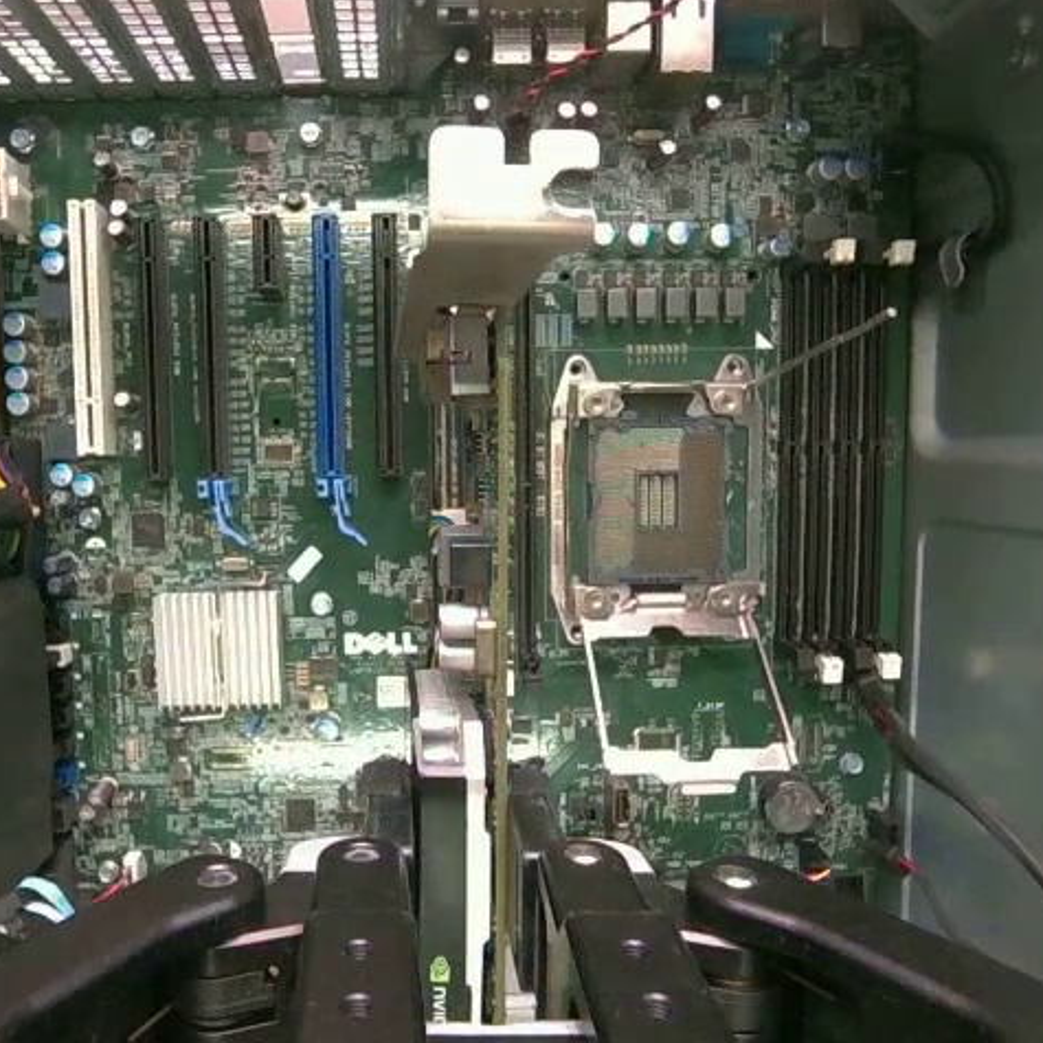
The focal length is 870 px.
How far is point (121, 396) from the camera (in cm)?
29.4
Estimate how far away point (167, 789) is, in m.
0.317
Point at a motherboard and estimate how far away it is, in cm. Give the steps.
Location: (264, 477)
Opposite edges: (47, 468), (901, 456)
Apparent size = √((901 − 47)² + (468 − 456)²) = 854 px
Physical size ≈ 30.4 cm
Depth = focal length × physical size ÷ apparent size = 870 × 30.4 ÷ 854 = 31.0 cm
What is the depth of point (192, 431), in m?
0.307
